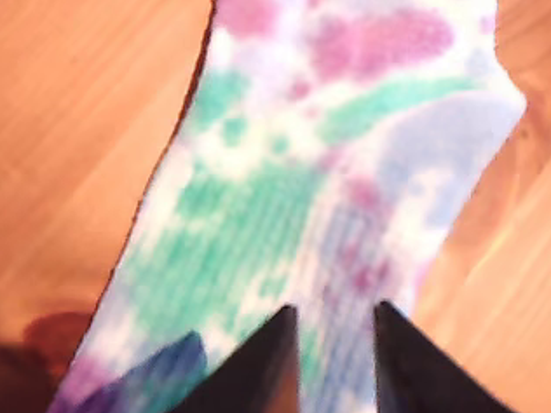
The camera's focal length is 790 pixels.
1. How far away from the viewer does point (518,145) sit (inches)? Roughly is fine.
8
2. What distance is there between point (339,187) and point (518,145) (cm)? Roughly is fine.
6
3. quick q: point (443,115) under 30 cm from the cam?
yes
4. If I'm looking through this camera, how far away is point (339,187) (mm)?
186
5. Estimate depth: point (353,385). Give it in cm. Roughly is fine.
18
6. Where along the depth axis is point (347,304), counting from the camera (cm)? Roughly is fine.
18
